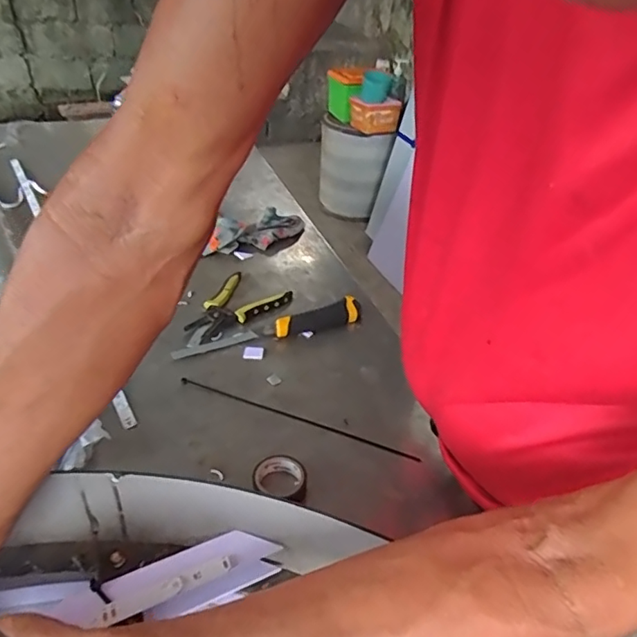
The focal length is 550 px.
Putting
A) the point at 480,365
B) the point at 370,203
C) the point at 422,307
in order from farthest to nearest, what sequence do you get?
1. the point at 370,203
2. the point at 422,307
3. the point at 480,365

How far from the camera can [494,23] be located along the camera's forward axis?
0.219 metres

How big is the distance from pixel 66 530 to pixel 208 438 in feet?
0.689

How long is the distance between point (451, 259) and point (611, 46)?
15.3 cm

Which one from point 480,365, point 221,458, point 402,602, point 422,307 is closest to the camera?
point 402,602

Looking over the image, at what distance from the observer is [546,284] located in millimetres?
256

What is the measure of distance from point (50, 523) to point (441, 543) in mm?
282

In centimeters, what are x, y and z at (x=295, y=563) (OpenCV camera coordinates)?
(-1.6, 17.4, 38.7)

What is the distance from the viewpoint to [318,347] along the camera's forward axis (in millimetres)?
747

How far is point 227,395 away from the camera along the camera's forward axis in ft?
2.171

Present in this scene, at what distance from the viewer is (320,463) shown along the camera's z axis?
0.573 meters

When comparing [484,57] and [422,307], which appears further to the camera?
[422,307]

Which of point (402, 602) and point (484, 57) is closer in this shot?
point (484, 57)

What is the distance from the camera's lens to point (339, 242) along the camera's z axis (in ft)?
8.407

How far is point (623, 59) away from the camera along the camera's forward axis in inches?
6.93

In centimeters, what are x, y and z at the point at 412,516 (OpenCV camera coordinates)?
(9.3, 19.7, 54.2)

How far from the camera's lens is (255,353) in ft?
2.360

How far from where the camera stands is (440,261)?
33.0cm

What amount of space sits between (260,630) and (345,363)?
0.460m

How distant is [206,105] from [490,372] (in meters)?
0.216

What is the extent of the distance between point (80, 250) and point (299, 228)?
2.433ft

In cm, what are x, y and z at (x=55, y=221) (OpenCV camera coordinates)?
(-13.2, -4.9, 27.4)

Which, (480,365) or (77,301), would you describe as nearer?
(77,301)
